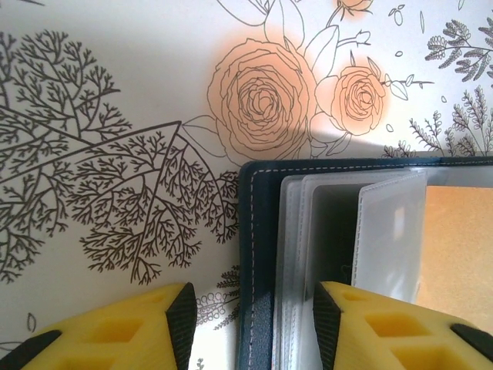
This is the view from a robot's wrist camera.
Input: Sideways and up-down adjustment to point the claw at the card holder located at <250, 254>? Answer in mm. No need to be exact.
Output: left: 1mm, up: 9mm
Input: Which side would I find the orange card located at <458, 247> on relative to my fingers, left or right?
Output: right
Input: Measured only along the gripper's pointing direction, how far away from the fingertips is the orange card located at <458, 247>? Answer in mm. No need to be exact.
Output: 31mm
